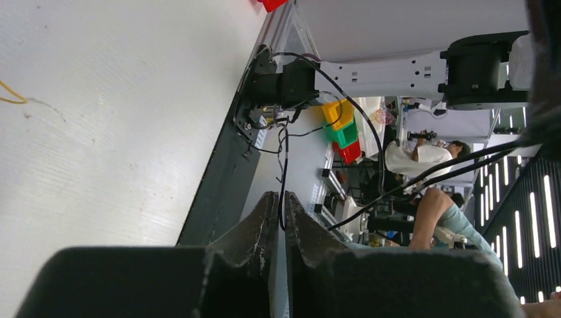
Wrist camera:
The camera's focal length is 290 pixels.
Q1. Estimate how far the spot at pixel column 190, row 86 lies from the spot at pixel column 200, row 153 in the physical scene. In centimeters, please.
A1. About 10 cm.

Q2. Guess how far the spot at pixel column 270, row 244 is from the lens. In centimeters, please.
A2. Roughly 8 cm from the viewpoint.

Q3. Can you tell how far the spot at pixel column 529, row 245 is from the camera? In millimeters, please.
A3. I'd estimate 2269 mm.

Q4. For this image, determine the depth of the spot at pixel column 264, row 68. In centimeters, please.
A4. Looks like 61 cm.

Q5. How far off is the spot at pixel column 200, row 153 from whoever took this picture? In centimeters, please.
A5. 46 cm from the camera.

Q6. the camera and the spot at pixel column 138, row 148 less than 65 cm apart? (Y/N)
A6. Y

